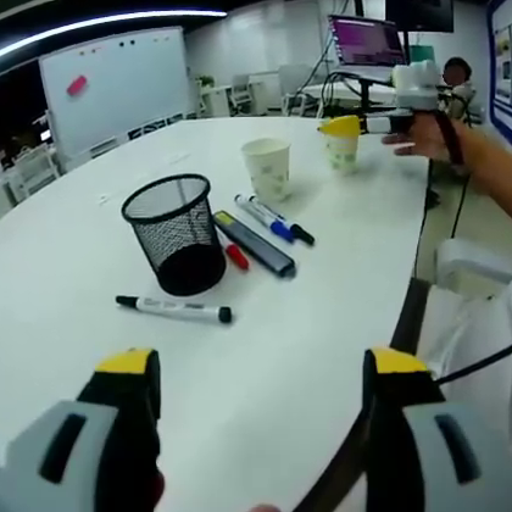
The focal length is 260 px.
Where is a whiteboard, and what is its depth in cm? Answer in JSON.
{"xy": [133, 71], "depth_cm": 109.2}
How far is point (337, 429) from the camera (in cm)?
12.8
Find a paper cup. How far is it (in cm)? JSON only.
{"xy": [266, 156], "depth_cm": 33.3}
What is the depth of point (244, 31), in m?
3.989
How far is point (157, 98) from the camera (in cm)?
127.1
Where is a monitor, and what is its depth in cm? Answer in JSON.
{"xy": [366, 42], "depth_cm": 69.6}
